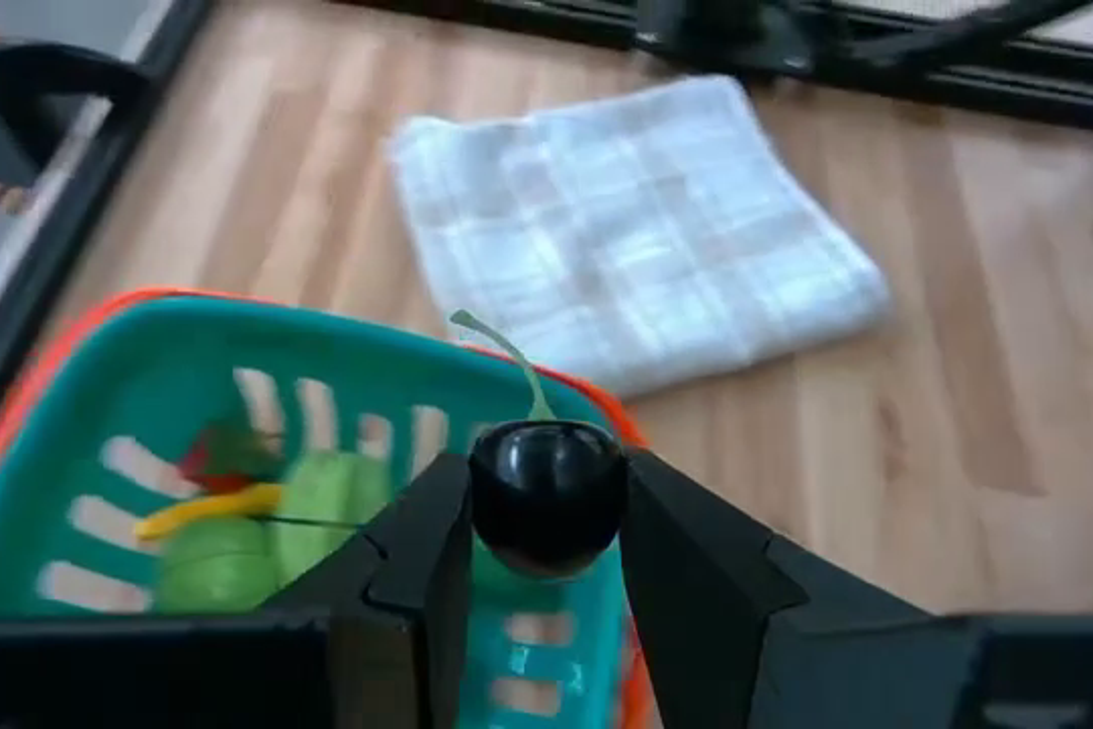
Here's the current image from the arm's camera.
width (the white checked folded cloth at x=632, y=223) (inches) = 9.7
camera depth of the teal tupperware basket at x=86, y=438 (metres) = 0.255
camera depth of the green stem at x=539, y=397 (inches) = 9.7
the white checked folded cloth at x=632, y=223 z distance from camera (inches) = 15.1
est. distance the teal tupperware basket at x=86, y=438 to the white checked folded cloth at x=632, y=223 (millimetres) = 296
